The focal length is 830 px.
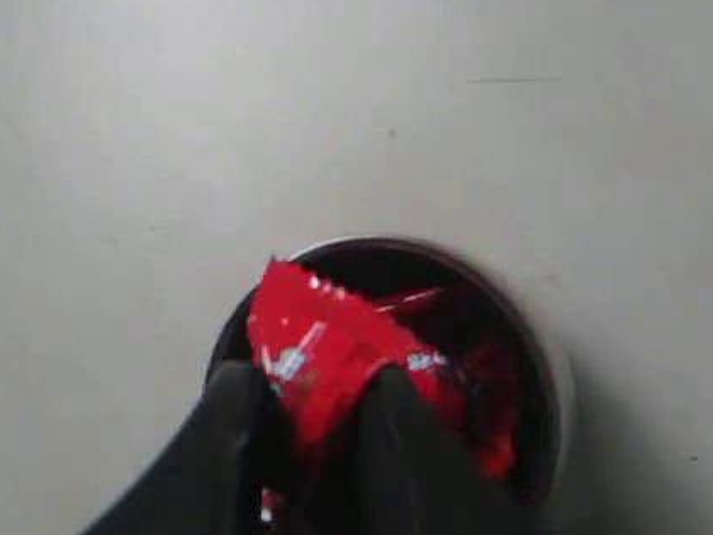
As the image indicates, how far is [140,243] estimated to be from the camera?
25.5 cm

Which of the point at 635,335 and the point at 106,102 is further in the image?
the point at 106,102

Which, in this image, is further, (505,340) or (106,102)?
(106,102)

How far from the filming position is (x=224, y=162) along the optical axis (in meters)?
0.252

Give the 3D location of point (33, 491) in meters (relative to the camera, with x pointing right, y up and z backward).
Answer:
(-0.097, -0.067, -0.254)

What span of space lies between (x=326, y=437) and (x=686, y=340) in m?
0.140

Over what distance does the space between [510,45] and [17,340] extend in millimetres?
174

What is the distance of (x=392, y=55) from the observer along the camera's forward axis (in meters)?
0.243

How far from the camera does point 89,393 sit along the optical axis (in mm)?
253

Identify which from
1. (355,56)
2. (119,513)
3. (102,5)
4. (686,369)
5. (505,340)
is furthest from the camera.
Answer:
(102,5)

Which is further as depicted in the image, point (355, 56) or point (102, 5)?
point (102, 5)

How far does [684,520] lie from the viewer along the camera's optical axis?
0.215m

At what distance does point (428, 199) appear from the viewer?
0.777ft

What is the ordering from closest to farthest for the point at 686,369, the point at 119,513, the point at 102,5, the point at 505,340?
the point at 119,513 → the point at 505,340 → the point at 686,369 → the point at 102,5

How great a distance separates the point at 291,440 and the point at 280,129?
15.2 cm

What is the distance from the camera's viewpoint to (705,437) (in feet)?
0.709

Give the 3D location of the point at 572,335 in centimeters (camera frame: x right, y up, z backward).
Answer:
(5.6, -1.7, -22.5)

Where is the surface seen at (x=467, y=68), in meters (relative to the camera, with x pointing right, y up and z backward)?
(0.032, 0.057, -0.238)

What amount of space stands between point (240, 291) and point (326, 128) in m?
0.055

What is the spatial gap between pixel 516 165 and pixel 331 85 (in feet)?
0.195

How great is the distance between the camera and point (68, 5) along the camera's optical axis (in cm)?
27.0

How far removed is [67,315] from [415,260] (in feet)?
0.458

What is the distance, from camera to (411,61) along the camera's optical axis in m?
0.242
